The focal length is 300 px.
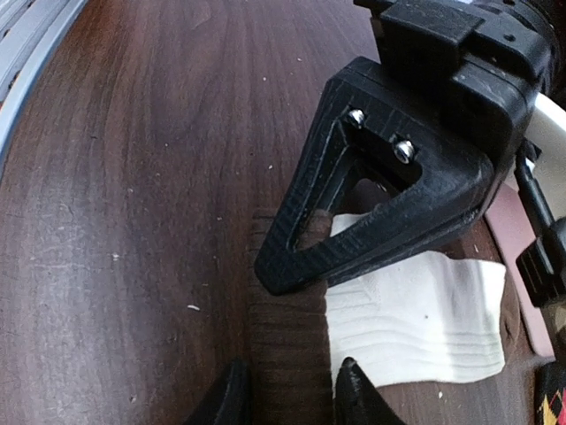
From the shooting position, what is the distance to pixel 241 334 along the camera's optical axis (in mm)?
102

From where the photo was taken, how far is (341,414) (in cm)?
8.2

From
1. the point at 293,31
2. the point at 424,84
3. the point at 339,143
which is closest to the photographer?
the point at 424,84

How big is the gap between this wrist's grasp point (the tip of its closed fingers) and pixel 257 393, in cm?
1.6

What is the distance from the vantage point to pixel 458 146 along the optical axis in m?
0.073

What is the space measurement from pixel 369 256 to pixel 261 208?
0.058 metres

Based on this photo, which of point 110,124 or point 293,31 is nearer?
point 110,124

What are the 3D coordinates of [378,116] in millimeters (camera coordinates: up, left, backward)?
(30, -29, -88)

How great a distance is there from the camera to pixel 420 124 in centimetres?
8.0

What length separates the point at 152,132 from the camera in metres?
0.125

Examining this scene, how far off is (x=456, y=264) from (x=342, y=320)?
0.336 feet

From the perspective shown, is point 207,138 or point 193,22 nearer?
point 207,138

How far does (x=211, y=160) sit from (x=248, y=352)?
83 millimetres

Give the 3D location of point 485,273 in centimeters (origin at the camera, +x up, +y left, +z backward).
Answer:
(-4.4, -14.0, -17.8)

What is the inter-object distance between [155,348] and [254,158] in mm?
95

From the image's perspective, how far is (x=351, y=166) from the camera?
115 mm

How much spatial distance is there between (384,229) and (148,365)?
87 millimetres

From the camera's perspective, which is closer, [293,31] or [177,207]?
[177,207]

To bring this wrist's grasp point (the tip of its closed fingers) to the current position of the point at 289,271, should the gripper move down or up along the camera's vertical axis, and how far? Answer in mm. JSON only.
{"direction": "up", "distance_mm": 35}

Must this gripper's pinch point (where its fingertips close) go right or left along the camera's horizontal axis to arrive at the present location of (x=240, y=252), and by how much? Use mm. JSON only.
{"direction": "left", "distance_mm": 20}

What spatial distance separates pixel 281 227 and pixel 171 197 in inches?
1.92

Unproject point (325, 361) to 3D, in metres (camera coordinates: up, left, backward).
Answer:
(-0.056, -0.014, -0.101)

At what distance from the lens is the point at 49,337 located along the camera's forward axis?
0.072 metres

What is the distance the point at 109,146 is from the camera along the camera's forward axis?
11.2cm

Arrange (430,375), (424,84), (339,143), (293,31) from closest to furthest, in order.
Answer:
(424,84) < (339,143) < (430,375) < (293,31)

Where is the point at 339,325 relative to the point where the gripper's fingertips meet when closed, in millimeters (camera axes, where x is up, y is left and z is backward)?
(6, -20, -28)

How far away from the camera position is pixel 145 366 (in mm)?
83
